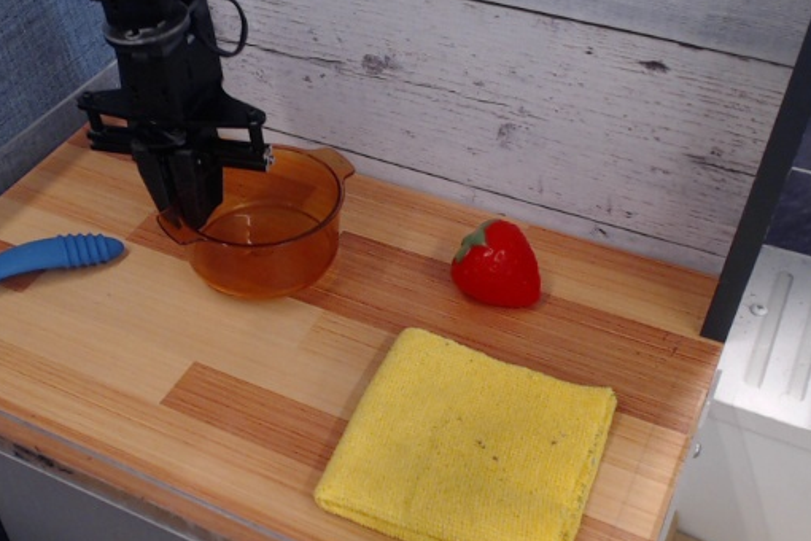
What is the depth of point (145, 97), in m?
0.46
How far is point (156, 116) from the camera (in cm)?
46.3
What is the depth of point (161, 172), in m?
0.49
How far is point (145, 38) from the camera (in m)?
0.43
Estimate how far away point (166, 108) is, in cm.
45.7
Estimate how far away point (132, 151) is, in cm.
48.1
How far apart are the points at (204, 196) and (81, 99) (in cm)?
7.9
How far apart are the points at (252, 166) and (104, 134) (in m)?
0.08
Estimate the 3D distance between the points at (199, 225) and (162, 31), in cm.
10.7
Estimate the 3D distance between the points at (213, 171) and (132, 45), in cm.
7.9
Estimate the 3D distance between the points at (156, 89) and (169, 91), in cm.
0.7
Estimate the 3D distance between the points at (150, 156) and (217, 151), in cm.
3.4
